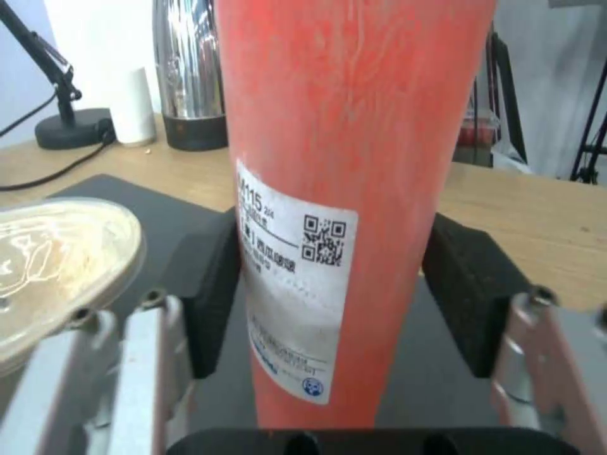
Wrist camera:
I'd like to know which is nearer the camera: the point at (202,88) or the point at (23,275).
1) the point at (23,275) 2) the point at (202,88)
1

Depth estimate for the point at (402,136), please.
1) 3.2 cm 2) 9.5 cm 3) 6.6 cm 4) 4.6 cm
3

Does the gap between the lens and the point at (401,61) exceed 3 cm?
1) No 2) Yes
2

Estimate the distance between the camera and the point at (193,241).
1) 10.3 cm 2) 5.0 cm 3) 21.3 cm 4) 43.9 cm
1

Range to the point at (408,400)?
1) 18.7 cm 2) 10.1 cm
1

